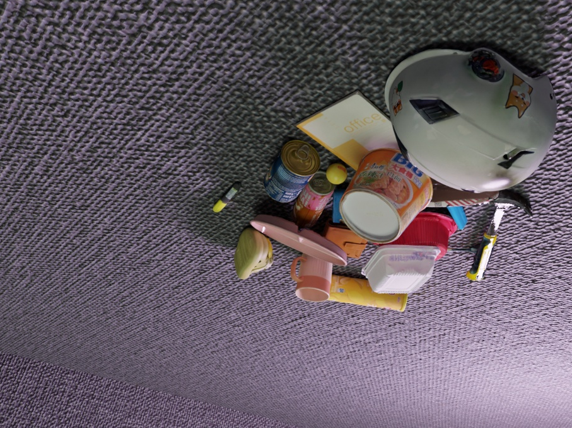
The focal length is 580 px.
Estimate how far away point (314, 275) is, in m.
1.366
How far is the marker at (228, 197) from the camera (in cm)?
122.8
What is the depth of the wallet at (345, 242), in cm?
133.1
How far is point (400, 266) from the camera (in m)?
1.197
